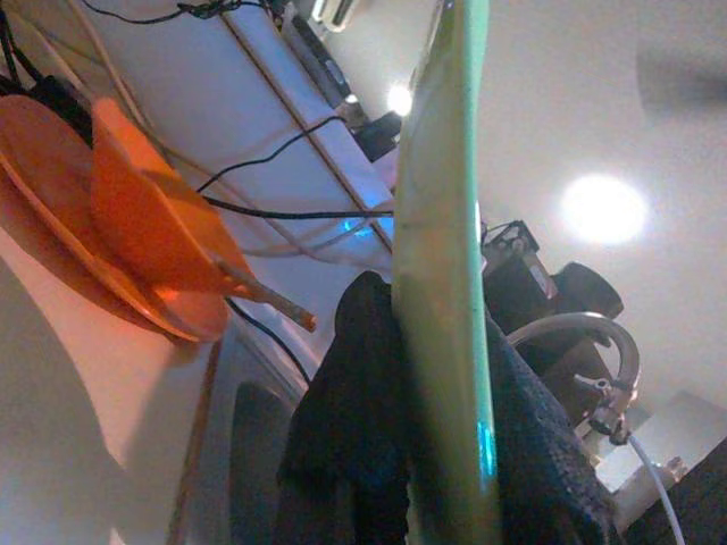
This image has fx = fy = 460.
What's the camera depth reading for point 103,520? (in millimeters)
151
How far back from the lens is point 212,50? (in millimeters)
495
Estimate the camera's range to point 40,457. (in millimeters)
147
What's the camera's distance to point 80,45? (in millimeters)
455
